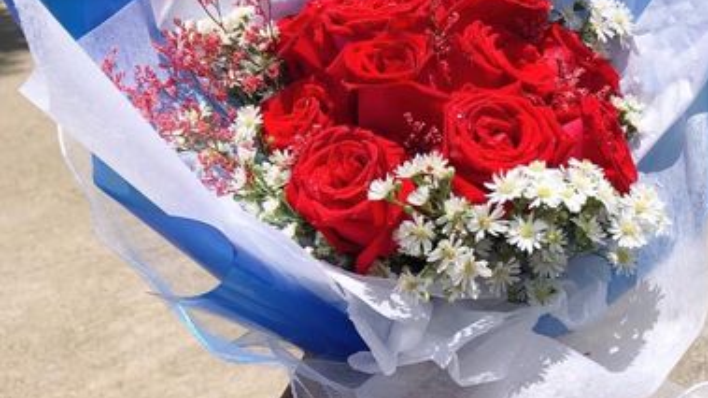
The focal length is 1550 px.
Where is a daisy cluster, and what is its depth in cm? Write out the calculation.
Pixel: (512, 228)
Opposite edges: (396, 236), (665, 221)
Apparent span = √((665 − 396)² + (236 − 221)²) = 269 px
True span ≈ 13.1 cm
Depth = focal length × true span ÷ apparent span = 1550 × 13.1 ÷ 269 = 75.5 cm
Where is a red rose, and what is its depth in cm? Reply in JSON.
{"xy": [346, 23], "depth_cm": 81.7}
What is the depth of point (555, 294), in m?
0.772
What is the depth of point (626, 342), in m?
0.800
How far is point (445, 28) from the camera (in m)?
0.816
